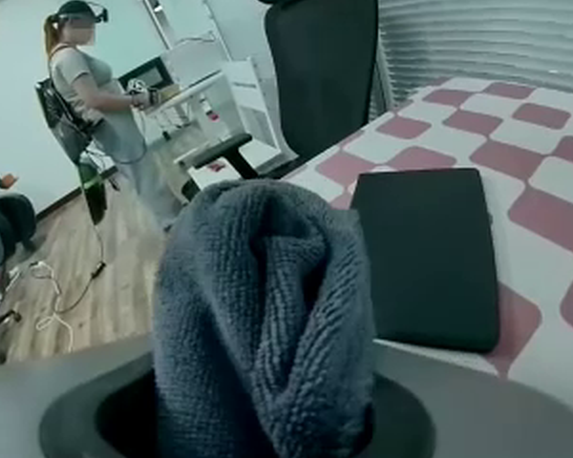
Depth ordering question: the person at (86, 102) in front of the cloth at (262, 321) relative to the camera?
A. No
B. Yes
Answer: A
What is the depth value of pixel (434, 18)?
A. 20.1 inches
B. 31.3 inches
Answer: A
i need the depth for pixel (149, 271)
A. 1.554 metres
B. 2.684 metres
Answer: A
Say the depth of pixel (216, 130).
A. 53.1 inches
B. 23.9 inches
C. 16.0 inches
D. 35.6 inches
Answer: A
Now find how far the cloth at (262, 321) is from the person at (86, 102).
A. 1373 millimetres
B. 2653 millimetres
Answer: A
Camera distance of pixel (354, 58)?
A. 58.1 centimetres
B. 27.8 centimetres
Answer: A
